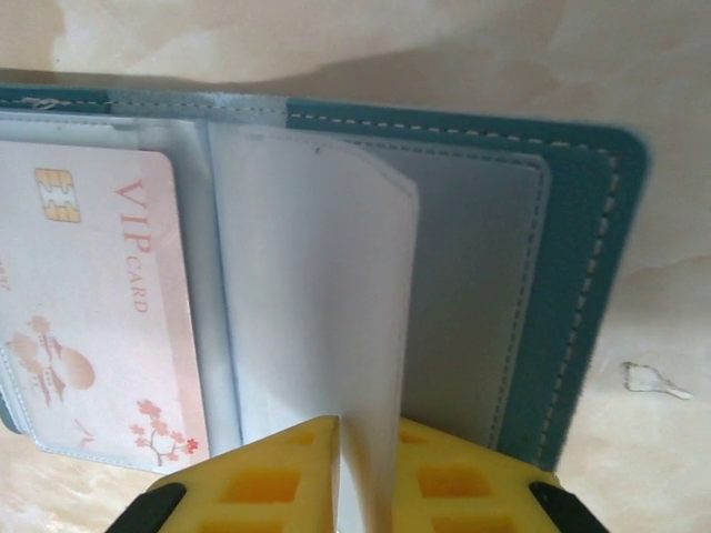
**If a caption for this image read 'the pinkish-white VIP credit card located at (x=101, y=300) is on the right, the plain white card located at (x=321, y=289) is on the left', would the caption contain an error?**
yes

**With x increasing to the right across the image, is the x-coordinate of the plain white card located at (x=321, y=289) greater than that of the pinkish-white VIP credit card located at (x=101, y=300)?**
yes

